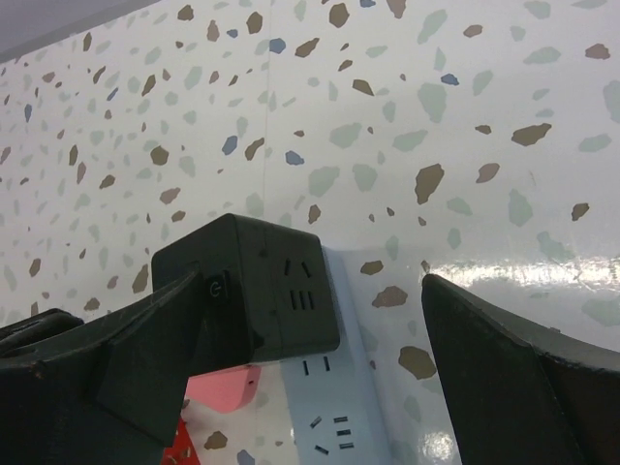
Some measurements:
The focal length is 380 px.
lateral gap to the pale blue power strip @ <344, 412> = Right by 1.5cm
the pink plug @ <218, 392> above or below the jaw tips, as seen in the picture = Below
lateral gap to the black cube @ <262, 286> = Left by 2.1cm
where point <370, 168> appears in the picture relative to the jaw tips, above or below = Above
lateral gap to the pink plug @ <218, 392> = Left by 6.1cm
